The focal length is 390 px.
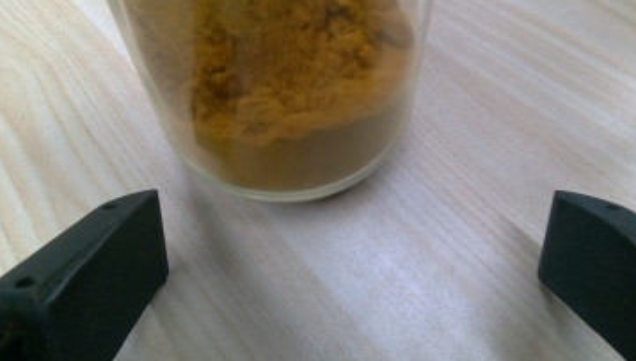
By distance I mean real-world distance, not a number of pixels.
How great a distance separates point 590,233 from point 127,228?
0.09 m

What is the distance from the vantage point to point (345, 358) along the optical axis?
10.9 centimetres

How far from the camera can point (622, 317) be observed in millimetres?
71

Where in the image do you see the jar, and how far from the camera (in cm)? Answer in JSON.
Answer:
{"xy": [278, 80], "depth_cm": 9.1}

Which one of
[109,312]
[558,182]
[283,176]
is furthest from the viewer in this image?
[558,182]

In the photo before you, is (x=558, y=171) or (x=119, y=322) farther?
(x=558, y=171)

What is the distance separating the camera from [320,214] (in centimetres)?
13.0

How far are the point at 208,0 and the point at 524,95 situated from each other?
0.445ft

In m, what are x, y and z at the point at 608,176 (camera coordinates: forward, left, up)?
(0.137, -0.104, 0.001)

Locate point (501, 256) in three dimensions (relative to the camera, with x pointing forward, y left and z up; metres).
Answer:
(0.123, -0.059, -0.024)

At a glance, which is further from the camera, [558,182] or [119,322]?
[558,182]

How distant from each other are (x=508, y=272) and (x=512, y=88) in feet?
0.25

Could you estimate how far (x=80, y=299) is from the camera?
0.208 ft

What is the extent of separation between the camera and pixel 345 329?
113 mm

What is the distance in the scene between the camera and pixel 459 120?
0.485ft

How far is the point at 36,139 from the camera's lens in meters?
0.14

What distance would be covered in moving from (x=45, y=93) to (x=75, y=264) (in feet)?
0.40

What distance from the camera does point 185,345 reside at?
4.35 inches
